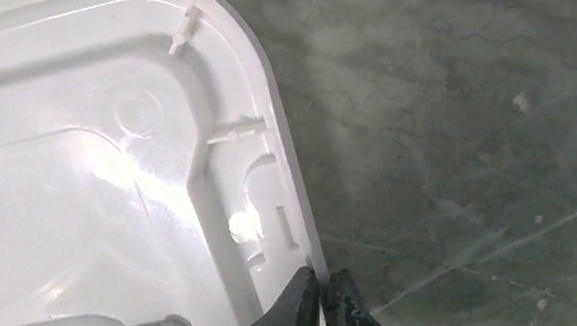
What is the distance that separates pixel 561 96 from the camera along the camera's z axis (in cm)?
13.2

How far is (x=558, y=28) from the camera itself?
0.13 m

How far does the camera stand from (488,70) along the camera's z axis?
13.2 centimetres

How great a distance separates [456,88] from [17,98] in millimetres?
111

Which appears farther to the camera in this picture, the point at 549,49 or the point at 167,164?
the point at 167,164

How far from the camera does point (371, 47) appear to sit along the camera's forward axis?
13.5cm

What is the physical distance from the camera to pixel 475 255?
148 mm

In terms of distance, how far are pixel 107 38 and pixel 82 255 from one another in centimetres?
6.1

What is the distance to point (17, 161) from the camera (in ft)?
0.51

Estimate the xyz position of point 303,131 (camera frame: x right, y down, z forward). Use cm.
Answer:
(0.4, -0.8, 14.4)

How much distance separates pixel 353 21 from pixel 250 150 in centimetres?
4.2

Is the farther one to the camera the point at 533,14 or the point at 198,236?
the point at 198,236

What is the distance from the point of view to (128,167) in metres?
0.15

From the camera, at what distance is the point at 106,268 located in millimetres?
161

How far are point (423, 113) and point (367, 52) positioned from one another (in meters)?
0.02

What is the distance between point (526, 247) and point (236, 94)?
0.291 feet

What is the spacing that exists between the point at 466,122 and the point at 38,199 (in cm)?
11.6

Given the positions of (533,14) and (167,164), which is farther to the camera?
(167,164)

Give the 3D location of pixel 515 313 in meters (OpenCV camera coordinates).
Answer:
(0.066, 0.044, 0.152)

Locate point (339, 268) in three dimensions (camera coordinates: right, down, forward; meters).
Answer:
(0.015, 0.030, 0.154)

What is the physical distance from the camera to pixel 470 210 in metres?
0.14
